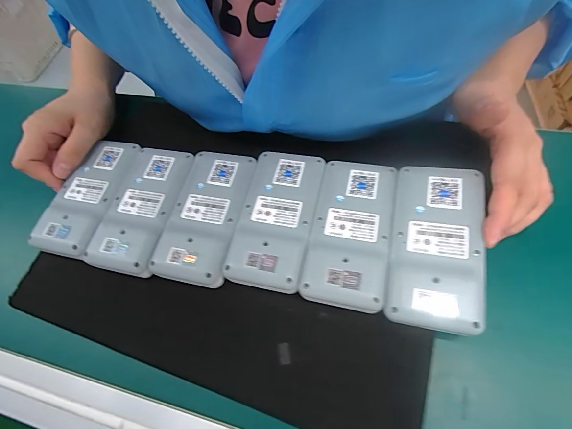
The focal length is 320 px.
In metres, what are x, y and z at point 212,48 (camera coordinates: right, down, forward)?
(-0.048, -0.110, 0.213)

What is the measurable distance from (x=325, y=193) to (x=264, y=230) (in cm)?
6.0

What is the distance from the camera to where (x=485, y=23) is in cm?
19.8

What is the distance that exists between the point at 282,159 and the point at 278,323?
0.459ft

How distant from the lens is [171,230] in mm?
273

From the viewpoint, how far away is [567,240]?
476mm

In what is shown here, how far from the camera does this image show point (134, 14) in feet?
0.738

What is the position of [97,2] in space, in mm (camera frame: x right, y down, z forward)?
(-137, -154, 233)

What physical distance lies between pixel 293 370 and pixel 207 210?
0.144 m

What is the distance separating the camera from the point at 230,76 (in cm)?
23.1

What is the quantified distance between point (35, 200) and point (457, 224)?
60.4 centimetres

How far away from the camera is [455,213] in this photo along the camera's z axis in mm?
238

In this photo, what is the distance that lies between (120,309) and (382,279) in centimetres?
21.4

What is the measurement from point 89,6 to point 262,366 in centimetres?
29.4

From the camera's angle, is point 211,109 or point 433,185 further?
point 211,109

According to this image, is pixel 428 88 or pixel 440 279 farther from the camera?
pixel 428 88

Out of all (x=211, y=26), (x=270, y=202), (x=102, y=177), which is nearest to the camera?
(x=211, y=26)

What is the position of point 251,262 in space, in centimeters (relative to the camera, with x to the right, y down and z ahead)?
(-2.6, 3.7, 24.7)

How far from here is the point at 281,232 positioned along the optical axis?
0.260 m

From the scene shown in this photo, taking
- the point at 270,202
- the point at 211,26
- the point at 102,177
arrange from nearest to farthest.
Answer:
1. the point at 211,26
2. the point at 270,202
3. the point at 102,177

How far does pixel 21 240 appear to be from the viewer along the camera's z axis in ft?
1.532

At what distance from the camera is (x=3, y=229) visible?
1.481 ft
